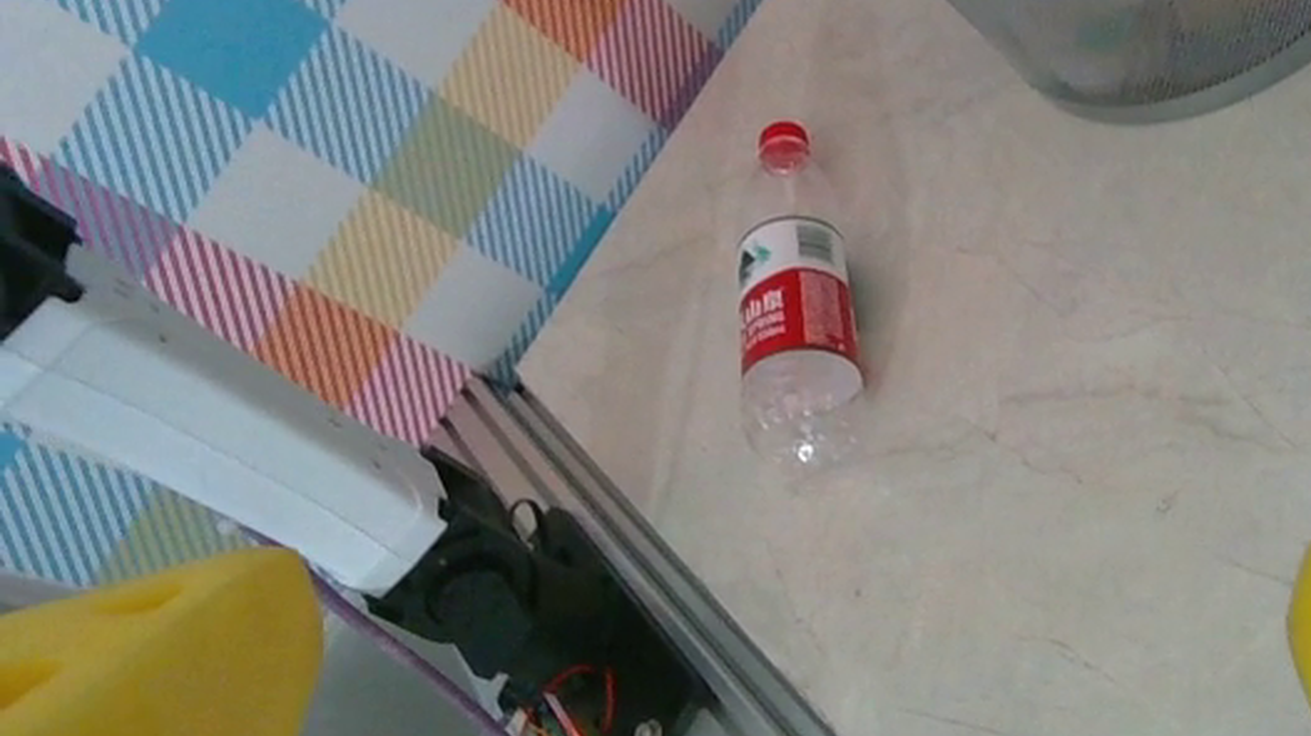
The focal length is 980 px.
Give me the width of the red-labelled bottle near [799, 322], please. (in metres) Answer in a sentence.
The real-world width of the red-labelled bottle near [799, 322] is close to 0.060 meters.
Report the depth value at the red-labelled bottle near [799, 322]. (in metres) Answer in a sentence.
In this image, the depth of the red-labelled bottle near [799, 322] is roughly 0.502 meters.
